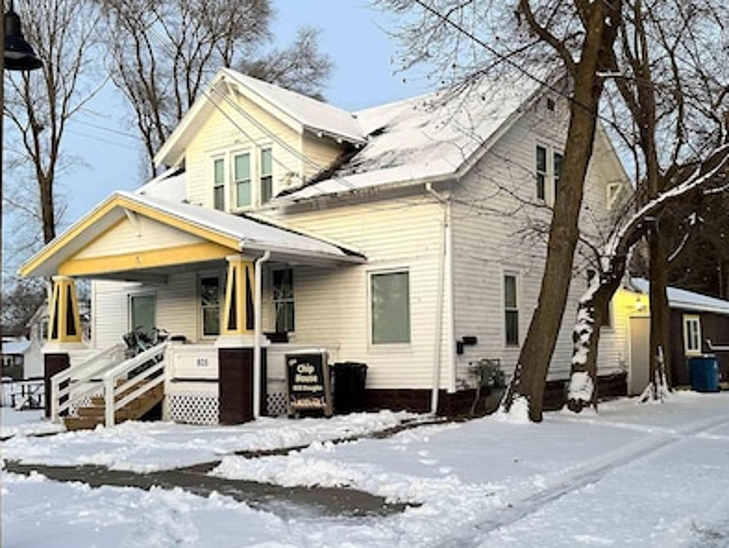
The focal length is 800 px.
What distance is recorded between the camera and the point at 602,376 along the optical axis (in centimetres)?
2011

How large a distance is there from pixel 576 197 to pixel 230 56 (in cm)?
2501

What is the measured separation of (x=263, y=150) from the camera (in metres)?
18.5

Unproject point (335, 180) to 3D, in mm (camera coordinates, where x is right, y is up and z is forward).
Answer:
(-579, 1927, 16895)

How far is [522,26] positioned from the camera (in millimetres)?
14822

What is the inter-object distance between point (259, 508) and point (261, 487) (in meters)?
1.04

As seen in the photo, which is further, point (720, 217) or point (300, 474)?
point (720, 217)

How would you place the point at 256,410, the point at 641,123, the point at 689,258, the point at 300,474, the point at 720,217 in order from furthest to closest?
the point at 689,258 → the point at 720,217 → the point at 641,123 → the point at 256,410 → the point at 300,474

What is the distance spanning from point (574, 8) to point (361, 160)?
5.54 metres

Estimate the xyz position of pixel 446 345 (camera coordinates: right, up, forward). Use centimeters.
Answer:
(155, -134, 1499)

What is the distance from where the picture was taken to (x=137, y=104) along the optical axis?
34.3m

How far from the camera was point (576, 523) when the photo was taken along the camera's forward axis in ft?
20.4

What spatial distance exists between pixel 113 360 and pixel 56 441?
4869 mm

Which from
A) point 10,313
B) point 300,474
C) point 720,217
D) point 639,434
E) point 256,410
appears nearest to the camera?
point 300,474

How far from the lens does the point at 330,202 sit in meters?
16.6

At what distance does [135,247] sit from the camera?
1607 cm

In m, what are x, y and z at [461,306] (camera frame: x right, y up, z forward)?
(1.87, -0.62, 15.32)

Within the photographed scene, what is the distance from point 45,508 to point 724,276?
47.2 metres

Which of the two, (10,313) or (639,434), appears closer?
(639,434)

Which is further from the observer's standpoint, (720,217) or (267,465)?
(720,217)

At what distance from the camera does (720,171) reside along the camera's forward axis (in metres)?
15.5

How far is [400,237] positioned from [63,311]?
26.2 ft

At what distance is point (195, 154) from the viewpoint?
19.8 metres
